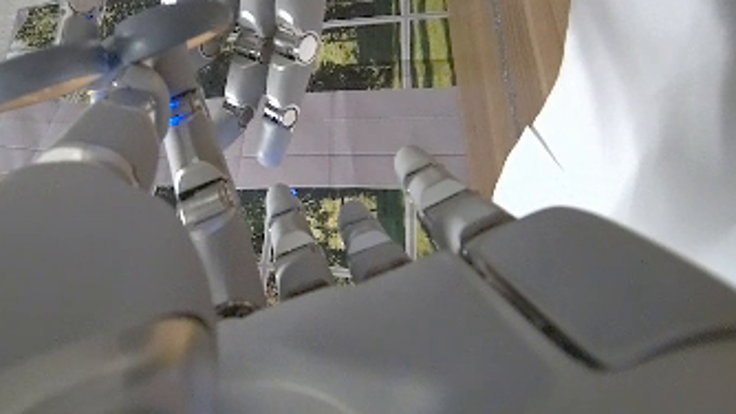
Operator: I'm trying to figure out how much farther back the spot at pixel [20, 27] is than the spot at pixel [466, 16]. Any idea?
Robot: 8.8 inches.
Operator: Is distance camera to the spot at pixel [36, 45] smaller than 20 inches? Yes or no?
Robot: No.
Operator: Depth of the spot at pixel [499, 82] from the viewer?
Robot: 20.7 inches.
Operator: Which is nearer in depth, the spot at pixel [9, 14] or the spot at pixel [455, 34]?
Robot: The spot at pixel [455, 34].
Operator: How far away does the spot at pixel [655, 5] sit from the point where this was shot?
Robot: 8.9 inches.
Operator: Work out how far the spot at pixel [499, 82] is from the spot at pixel [455, 34].
Robot: 10.8 inches.
